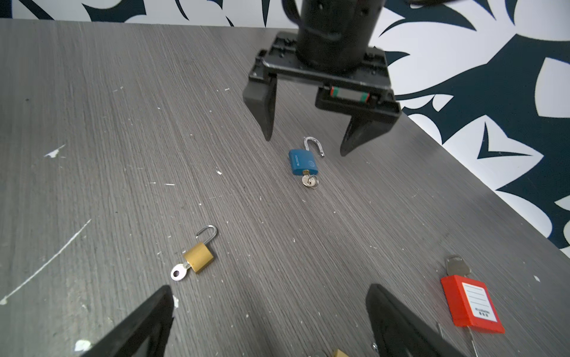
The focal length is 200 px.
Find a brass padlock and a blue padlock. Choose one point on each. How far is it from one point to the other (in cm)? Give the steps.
Brass padlock: at (199, 257), depth ≈ 18.7 cm
Blue padlock: at (301, 158), depth ≈ 28.4 cm
Offset across the image ≈ 14.6 cm
Depth offset = 28.4 − 18.7 = 9.7 cm
Total distance = √(offset across the image² + depth offset²) = √(14.6² + 9.7²) = 17.5 cm
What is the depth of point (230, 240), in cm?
21.2
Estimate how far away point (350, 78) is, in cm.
15.3
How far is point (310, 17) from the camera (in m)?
0.13
